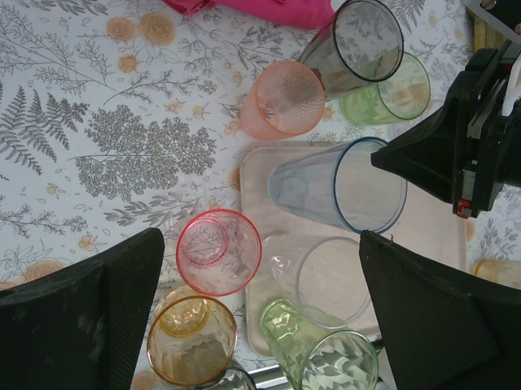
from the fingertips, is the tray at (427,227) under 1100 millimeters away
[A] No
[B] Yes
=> B
